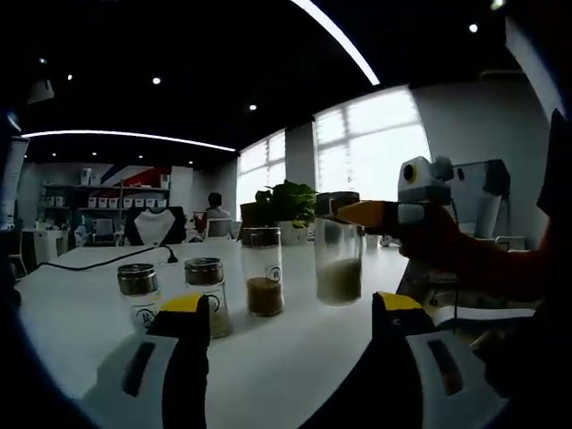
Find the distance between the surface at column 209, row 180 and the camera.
5.3 m
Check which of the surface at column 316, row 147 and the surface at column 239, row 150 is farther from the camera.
the surface at column 239, row 150
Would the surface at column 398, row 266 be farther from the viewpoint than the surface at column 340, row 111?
no
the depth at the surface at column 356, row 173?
2.5 m
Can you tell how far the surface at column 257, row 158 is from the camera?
4.0 m
